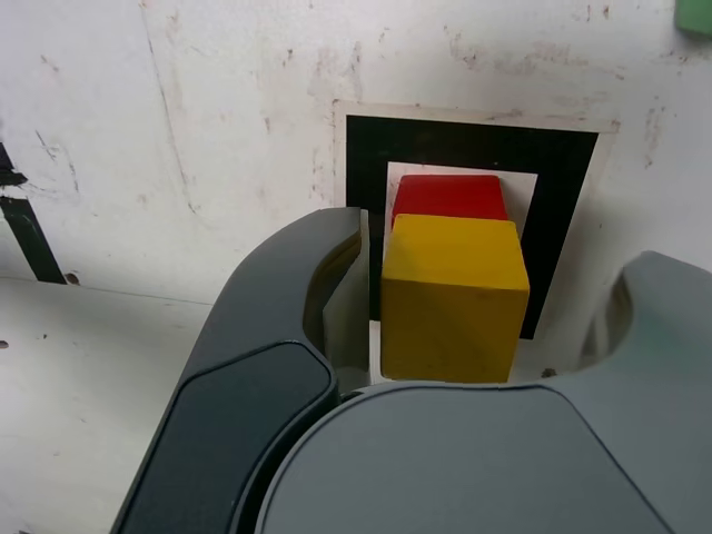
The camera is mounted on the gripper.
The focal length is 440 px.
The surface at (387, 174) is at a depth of eighteen centimetres.
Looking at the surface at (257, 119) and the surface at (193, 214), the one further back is the surface at (193, 214).
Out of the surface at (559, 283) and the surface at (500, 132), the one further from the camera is the surface at (559, 283).
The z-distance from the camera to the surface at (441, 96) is sixteen centimetres.
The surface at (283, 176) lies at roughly nineteen centimetres from the camera.
